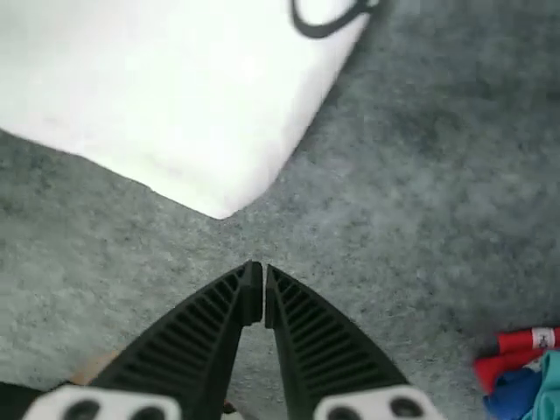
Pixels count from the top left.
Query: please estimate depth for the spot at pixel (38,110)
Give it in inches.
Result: approximately 6in
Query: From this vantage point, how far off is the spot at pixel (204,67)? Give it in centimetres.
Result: approximately 15cm
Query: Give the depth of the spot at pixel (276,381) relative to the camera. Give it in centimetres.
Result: approximately 25cm
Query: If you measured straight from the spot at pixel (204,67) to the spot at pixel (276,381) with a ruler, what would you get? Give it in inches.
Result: approximately 8in
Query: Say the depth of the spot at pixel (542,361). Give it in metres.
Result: approximately 0.19m
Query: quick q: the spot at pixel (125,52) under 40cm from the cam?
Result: yes
